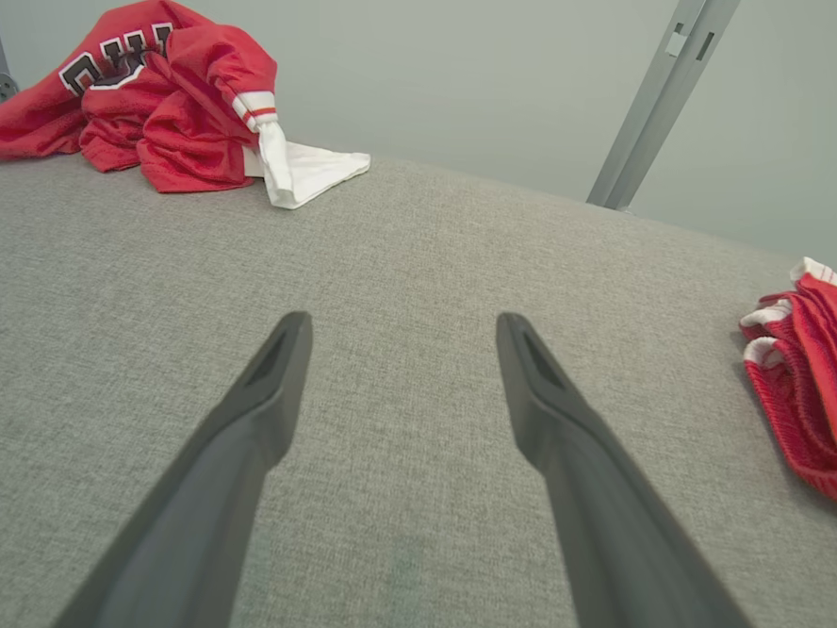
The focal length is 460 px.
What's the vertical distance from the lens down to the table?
It's 16.3 cm up.
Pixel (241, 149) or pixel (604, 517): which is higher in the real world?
It's pixel (604, 517).
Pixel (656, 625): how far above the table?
Its height is 10.8 cm.
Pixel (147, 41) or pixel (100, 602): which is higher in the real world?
It's pixel (100, 602).
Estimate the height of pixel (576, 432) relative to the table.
It's 10.3 cm up.
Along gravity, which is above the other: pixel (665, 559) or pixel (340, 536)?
It's pixel (665, 559).
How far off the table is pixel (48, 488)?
Its height is 0.0 cm.
